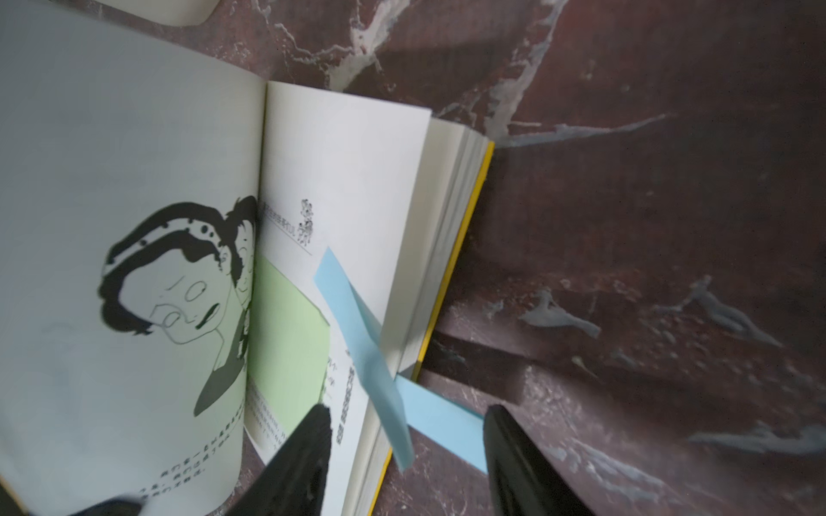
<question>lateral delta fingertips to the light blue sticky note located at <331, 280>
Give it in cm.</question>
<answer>It's 3.2 cm left.</answer>
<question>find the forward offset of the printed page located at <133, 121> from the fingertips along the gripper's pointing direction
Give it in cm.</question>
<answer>About 3.7 cm along the axis.</answer>
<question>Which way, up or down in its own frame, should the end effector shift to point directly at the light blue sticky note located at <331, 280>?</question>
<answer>Shift up.</answer>
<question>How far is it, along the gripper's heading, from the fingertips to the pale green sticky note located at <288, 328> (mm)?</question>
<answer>53 mm from the fingertips.</answer>
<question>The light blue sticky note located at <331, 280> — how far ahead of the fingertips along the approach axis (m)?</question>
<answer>About 0.040 m, forward only.</answer>
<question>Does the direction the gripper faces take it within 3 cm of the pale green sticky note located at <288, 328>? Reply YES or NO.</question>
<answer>NO</answer>
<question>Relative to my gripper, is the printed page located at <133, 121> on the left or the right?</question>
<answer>That's left.</answer>
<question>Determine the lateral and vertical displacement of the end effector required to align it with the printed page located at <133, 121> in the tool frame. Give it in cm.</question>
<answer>Go 8.8 cm left and 8.2 cm up.</answer>
